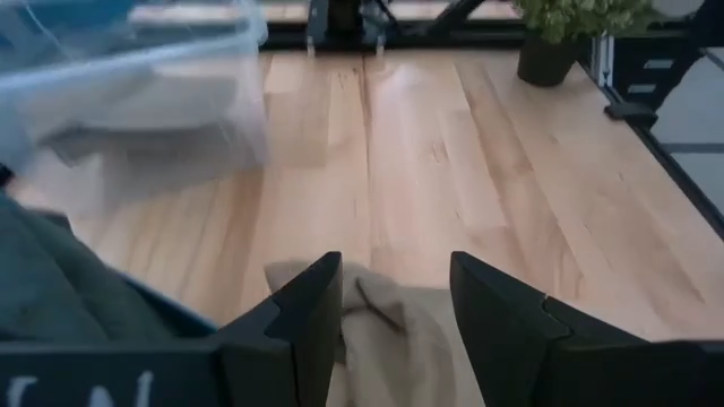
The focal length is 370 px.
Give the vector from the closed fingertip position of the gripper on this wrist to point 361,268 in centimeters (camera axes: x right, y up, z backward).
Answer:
(-1.3, -2.3, -14.1)

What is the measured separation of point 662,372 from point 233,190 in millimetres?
388

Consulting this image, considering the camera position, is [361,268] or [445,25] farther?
[445,25]

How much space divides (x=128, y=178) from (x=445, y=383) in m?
0.356

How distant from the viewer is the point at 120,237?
0.345m

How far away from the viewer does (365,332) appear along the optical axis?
22.5 centimetres

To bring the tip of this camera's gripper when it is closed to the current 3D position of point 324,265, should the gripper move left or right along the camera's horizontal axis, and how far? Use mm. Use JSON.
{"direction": "left", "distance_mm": 21}

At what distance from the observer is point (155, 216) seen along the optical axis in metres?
0.362

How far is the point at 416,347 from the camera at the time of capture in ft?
0.698

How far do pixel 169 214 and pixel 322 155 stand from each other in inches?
6.78

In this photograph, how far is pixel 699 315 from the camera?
29.8 centimetres

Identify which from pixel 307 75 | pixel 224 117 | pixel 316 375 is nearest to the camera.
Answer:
pixel 316 375

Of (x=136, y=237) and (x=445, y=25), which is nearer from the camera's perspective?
(x=136, y=237)

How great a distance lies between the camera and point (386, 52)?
0.586 metres

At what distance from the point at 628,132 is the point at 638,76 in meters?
0.248

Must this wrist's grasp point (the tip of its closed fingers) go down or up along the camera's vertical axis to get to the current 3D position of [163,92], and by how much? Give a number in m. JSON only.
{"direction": "up", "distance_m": 0.117}

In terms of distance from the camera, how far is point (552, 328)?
0.062 metres

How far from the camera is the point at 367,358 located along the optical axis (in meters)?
0.212

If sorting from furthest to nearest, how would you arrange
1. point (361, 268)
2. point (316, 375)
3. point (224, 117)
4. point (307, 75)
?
point (307, 75) > point (224, 117) > point (361, 268) > point (316, 375)

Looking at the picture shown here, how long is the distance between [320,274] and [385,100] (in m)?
0.441

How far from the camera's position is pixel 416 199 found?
37.9 cm

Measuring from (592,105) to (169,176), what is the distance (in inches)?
21.05

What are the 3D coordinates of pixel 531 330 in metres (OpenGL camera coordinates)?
(0.029, -0.022, -0.064)

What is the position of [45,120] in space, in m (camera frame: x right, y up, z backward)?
(-0.257, 0.070, -0.291)

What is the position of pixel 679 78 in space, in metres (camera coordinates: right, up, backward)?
(0.541, 0.222, -0.624)

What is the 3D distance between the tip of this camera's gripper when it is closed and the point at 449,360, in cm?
13.9

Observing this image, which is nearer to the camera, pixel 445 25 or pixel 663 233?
pixel 663 233
